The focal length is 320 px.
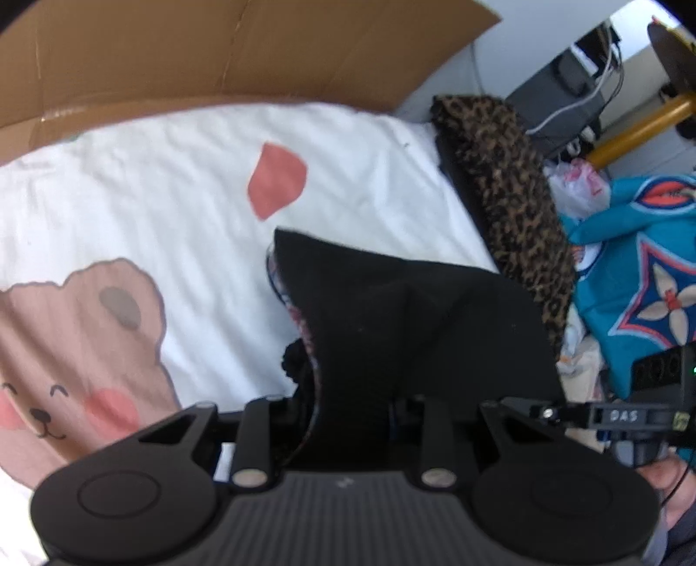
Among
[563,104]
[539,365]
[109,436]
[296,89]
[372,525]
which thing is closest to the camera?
[372,525]

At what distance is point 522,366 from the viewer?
0.638ft

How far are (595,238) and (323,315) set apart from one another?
51.9cm

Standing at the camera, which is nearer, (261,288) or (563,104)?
(261,288)

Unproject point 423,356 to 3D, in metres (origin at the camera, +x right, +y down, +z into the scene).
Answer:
(0.042, 0.026, 0.166)

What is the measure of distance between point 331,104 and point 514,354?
1.020ft

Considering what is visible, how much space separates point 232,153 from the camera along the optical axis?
0.249 m

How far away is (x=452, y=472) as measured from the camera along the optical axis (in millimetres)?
61

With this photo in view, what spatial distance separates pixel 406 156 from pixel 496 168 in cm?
10.4

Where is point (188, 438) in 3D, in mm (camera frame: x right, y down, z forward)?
(-40, 33, 71)

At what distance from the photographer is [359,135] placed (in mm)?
308

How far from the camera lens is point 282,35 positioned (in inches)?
8.75

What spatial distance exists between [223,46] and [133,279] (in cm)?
23.2

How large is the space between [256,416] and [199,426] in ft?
0.054

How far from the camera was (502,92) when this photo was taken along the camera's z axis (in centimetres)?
38.4

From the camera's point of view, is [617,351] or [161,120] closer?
[161,120]

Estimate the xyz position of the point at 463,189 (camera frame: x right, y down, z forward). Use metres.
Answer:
(0.141, -0.138, 0.347)

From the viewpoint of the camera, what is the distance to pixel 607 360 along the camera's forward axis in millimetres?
393

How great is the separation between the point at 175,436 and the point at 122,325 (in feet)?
0.448

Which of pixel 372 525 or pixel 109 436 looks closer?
pixel 372 525

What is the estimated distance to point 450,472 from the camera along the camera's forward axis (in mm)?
61

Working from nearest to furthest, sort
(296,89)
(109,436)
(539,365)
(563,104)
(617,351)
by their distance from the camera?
(109,436)
(539,365)
(296,89)
(617,351)
(563,104)

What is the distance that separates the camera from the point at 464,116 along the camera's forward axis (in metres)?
0.331
